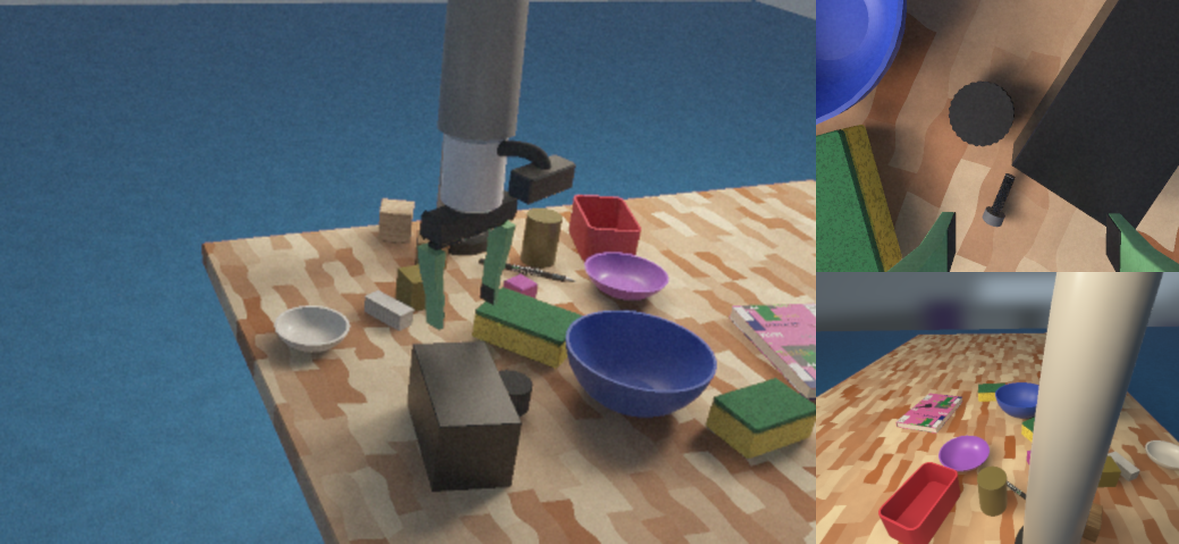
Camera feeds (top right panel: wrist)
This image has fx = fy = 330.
Q1. Depth estimate for the cap, please. Measure in m.
A1. 0.214 meters

Q2. The box at pixel (1136, 93): offset from the fingertips, in the hand frame (m)?
A2. right: 0.055 meters / up: 0.062 meters / forward: 0.023 meters

Q3. Is the bolt beyond where the jaws end up after a 0.04 meters advance along their pointing direction? Return a boolean.
A3. true

Q4. Still short of the sponge at pixel (823, 215) after the jaws advance 0.08 meters straight ahead? Return a boolean.
A4. false

Q5. how far should the hand go to the side and up or down to be in front of the cap
Measure in m.
A5. left: 0.027 meters / up: 0.047 meters

Q6. For the bolt, what's the left/right correction for the gripper (m)?
A6. left: 0.017 meters

Q7. The sponge at pixel (823, 215) is on the left or the right of the end effector?
A7. left

